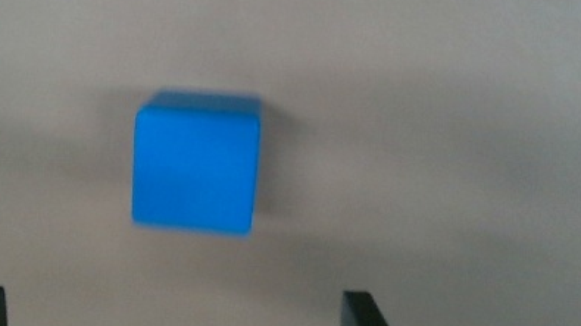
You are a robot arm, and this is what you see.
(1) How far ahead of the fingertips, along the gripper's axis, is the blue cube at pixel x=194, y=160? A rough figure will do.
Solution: 7 cm
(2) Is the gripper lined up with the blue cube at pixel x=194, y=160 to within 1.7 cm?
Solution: Nope
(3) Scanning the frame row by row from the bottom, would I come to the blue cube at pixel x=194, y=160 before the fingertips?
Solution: Nope
